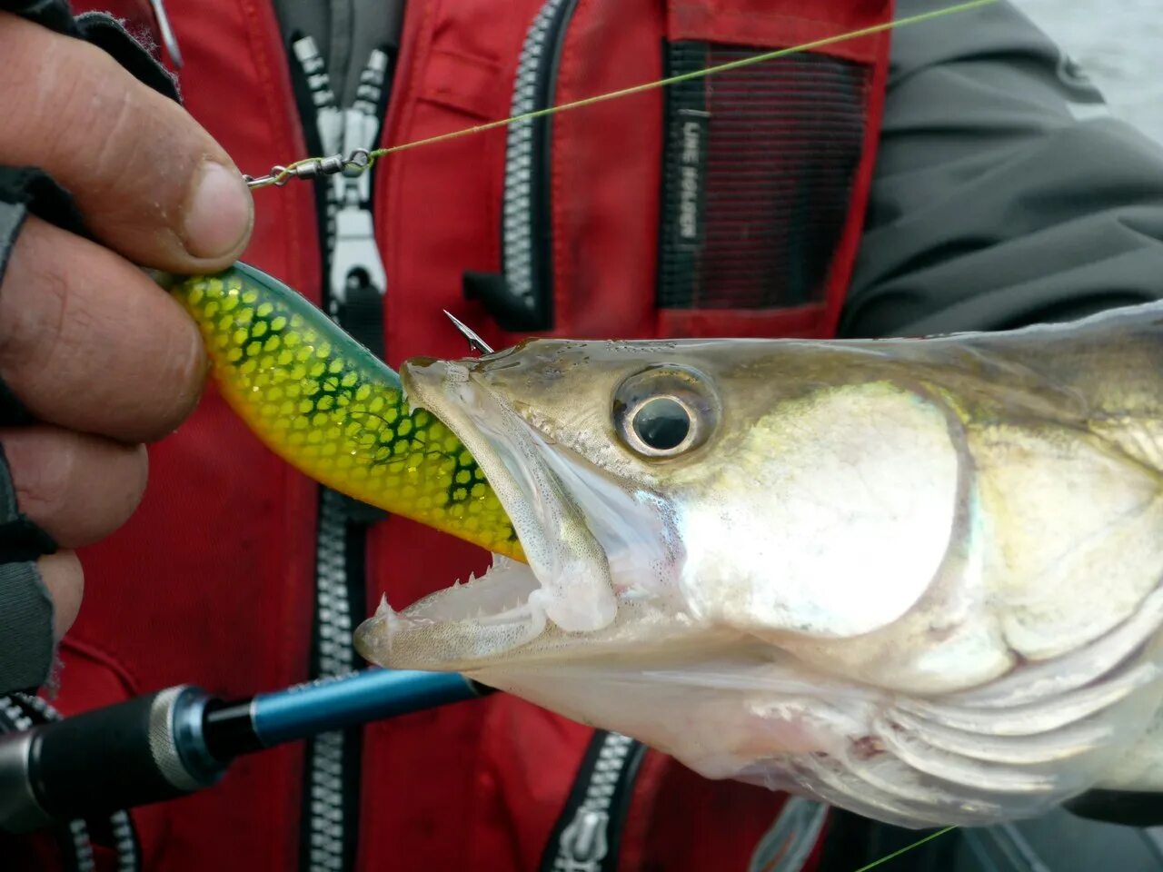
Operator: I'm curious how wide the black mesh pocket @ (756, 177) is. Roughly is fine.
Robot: 5 centimetres.
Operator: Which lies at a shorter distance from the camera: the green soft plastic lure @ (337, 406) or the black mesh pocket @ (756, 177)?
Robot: The green soft plastic lure.
